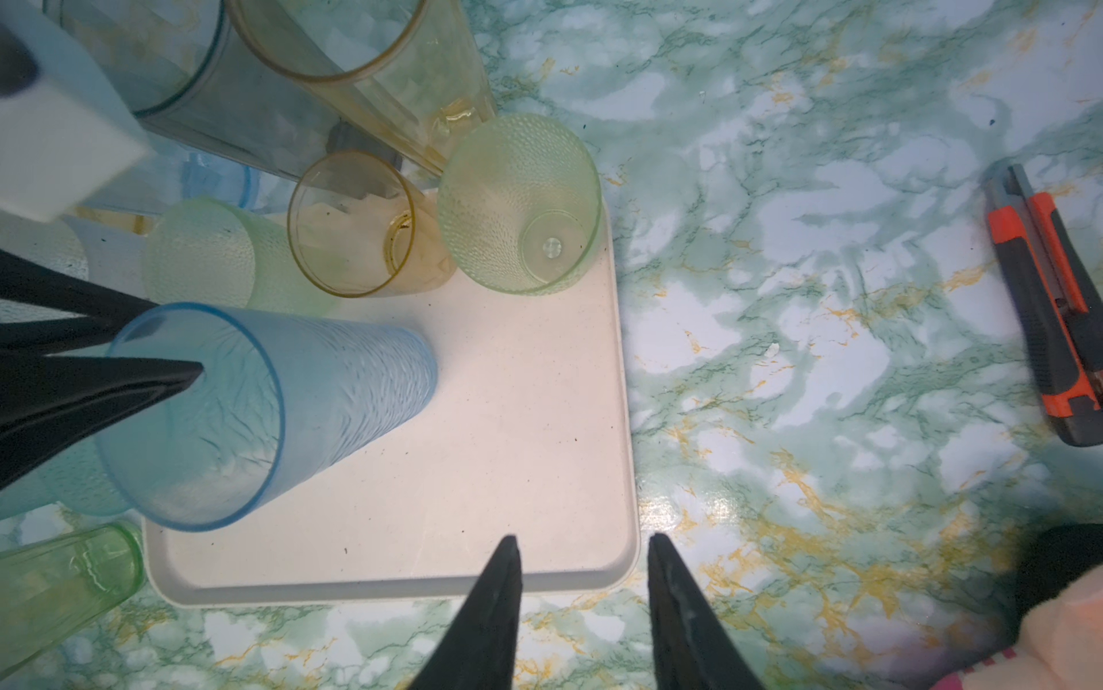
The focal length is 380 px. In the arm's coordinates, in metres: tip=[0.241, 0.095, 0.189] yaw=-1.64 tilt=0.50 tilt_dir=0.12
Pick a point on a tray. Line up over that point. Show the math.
Tray: pixel (511, 458)
Going straight down, the gripper lands at: (603, 418)
Offset right in the picture ~ -0.066 m
Offset up in the picture ~ -0.029 m
Picture right, in the arm's axes = (cos(yaw), sin(yaw)) = (cos(-1.64), sin(-1.64)) = (-0.069, -0.998)
Picture up, in the arm's axes = (-sin(yaw), cos(yaw)) = (0.998, -0.069)
Move = offset right * picture right + offset up * picture up = -0.066 * (-0.069, -0.998) + (-0.029) * (0.998, -0.069) = (-0.024, 0.068) m
Target = tip + move = (0.241, 0.095) + (-0.024, 0.068) = (0.217, 0.163) m
Distance to move = sqrt((-0.024)**2 + 0.068**2) = 0.072 m
Lined up to begin with (within 0.02 m)? 0.072 >= 0.02, so no
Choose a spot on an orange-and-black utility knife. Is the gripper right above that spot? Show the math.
Orange-and-black utility knife: pixel (1024, 240)
Going straight down, the gripper lands at: (603, 418)
Offset right in the picture ~ 0.255 m
Offset up in the picture ~ 0.107 m
Picture right, in the arm's axes = (cos(yaw), sin(yaw)) = (cos(-1.64), sin(-1.64)) = (-0.069, -0.998)
Picture up, in the arm's axes = (-sin(yaw), cos(yaw)) = (0.998, -0.069)
Move = offset right * picture right + offset up * picture up = 0.255 * (-0.069, -0.998) + 0.107 * (0.998, -0.069) = (0.089, -0.262) m
Target = tip + move = (0.241, 0.095) + (0.089, -0.262) = (0.330, -0.167) m
Distance to move = sqrt(0.089**2 + (-0.262)**2) = 0.277 m
Lined up (within 0.02 m)? 0.277 >= 0.02, so no
